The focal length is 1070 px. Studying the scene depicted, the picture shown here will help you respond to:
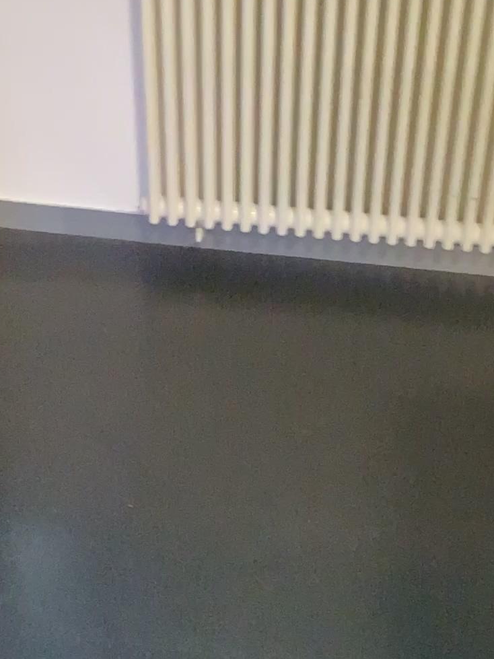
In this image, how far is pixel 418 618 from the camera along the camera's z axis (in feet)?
5.71

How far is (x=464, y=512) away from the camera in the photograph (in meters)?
1.96

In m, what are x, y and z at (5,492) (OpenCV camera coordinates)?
(-0.44, 0.30, 1.99)

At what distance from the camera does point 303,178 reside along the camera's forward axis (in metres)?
2.59

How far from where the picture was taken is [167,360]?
7.79 feet

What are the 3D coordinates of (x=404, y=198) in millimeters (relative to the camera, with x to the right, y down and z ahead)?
(380, -315, 2567)

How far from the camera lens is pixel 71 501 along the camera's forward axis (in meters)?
1.97

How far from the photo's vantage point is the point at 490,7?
230 centimetres

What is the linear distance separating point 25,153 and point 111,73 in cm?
34

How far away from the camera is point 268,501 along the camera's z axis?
1.98m

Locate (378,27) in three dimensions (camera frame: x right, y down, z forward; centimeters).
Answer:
(29, -67, 237)

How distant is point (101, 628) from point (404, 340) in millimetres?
1042

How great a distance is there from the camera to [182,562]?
1.85m

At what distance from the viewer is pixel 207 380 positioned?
2.31 m
